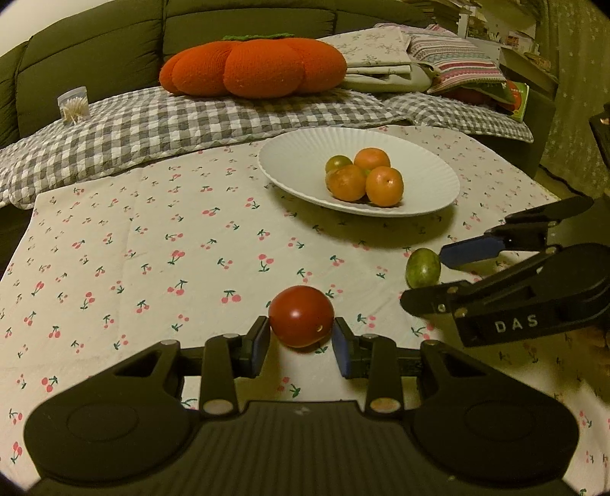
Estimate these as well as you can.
Q: how far is the orange pumpkin cushion at column 255, row 66 from the spot at column 493, row 47 in real life
Use mm. A rough figure will do.
A: 1471 millimetres
Q: is the grey checked blanket at column 152, row 126 behind the cherry-print tablecloth at column 152, row 244 depth-wise
Write 1 for yes and 0 for no.
A: 1
Q: Depth estimate for the green fruit at column 422, row 267, please. Use mm. A rough figure will do.
A: 190 millimetres
Q: How much is the distance from the cherry-print tablecloth at column 152, row 244 to the grey checked blanket at column 152, row 126? Use mm. A rough figure will do.
A: 233 millimetres
Q: Could you estimate how far the spot at column 256, row 107 is from the camera? Use mm. A rough figure will do.
A: 406 millimetres
Q: the depth at the red tomato at column 301, row 321? Use mm. A rough figure will do.
A: 142 millimetres
Q: Guess how far the spot at column 433, row 73 is from the lens. Use mm. A rough figure will do.
A: 555 millimetres
Q: So how far away from us is the orange pumpkin cushion at column 255, row 66 in this picture? Use mm. A rough figure will do.
A: 353 millimetres
